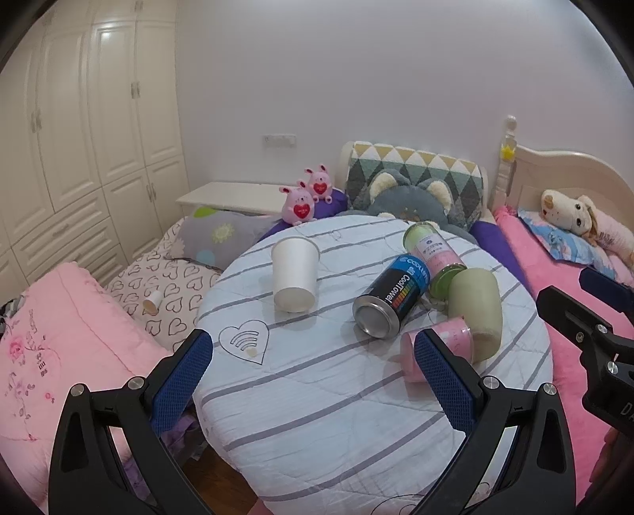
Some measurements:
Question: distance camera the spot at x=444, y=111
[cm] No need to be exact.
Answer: 89 centimetres.

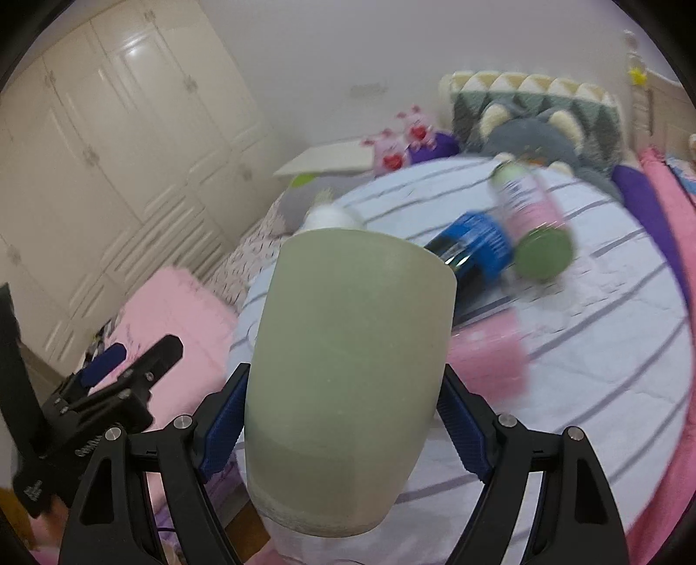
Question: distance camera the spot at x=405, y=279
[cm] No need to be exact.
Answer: 8 centimetres.

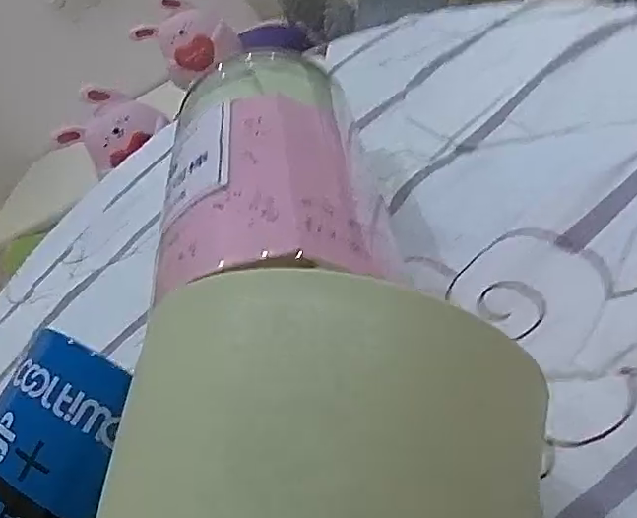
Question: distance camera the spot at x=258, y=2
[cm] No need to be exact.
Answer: 95 centimetres.

